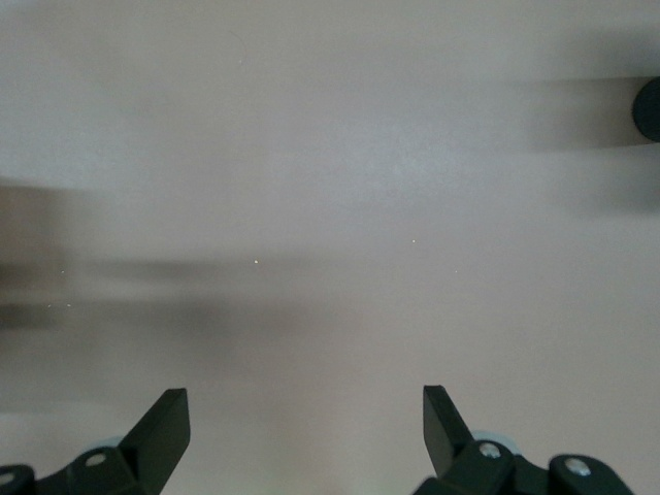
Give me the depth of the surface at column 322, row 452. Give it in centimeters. Maybe 66.4 cm.
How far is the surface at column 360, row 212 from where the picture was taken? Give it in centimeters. About 61.3 cm.
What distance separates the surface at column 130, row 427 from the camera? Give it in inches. 26.3 in, roughly.
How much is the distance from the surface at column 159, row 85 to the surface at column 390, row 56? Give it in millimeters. They're about 348 mm apart.
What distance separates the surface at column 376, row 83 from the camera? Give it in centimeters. Somewhere near 58.8 cm.
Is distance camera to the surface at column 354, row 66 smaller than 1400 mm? Yep.
